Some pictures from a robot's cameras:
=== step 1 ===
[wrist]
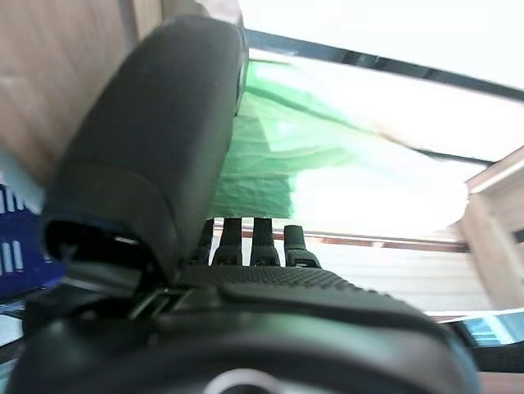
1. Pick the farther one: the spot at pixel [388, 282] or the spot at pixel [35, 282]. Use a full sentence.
Measured from the camera, the farther of the spot at pixel [388, 282] and the spot at pixel [35, 282] is the spot at pixel [35, 282].
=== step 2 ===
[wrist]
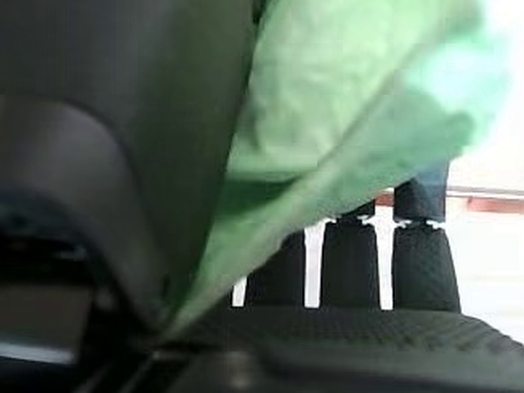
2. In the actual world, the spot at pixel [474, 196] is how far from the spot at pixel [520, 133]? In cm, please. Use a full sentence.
As the crow flies, the spot at pixel [474, 196] to the spot at pixel [520, 133] is 4.3 cm.
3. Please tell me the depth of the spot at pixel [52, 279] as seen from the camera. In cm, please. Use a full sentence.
The camera is separated from the spot at pixel [52, 279] by 5.8 cm.
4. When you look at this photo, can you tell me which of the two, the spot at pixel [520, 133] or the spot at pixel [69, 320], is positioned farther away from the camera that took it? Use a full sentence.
Between the spot at pixel [520, 133] and the spot at pixel [69, 320], the one lying at greater depth is the spot at pixel [520, 133].
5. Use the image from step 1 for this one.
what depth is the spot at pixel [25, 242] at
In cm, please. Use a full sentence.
The camera is separated from the spot at pixel [25, 242] by 46.8 cm.
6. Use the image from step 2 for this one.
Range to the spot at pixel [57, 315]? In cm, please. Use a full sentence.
The camera sees the spot at pixel [57, 315] at a depth of 5.7 cm.
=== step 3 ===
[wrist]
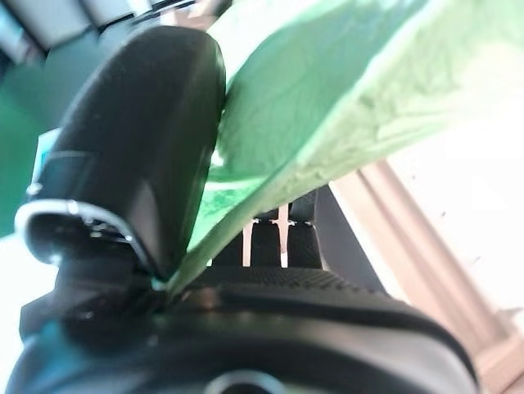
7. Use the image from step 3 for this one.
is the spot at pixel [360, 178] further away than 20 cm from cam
yes
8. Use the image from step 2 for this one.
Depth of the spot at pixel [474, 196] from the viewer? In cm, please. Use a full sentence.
The image puts the spot at pixel [474, 196] at a depth of 23.3 cm.
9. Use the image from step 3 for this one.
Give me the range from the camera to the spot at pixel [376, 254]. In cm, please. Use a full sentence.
The camera is separated from the spot at pixel [376, 254] by 33.7 cm.
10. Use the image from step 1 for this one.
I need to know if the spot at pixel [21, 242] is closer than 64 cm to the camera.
yes
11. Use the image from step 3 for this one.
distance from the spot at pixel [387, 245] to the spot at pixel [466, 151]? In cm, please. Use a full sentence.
The actual distance between the spot at pixel [387, 245] and the spot at pixel [466, 151] is close to 17.2 cm.
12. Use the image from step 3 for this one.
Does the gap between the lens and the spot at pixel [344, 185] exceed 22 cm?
yes
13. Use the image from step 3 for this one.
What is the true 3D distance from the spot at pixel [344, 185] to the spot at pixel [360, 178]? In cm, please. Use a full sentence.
From the spot at pixel [344, 185] to the spot at pixel [360, 178] it is 3.1 cm.
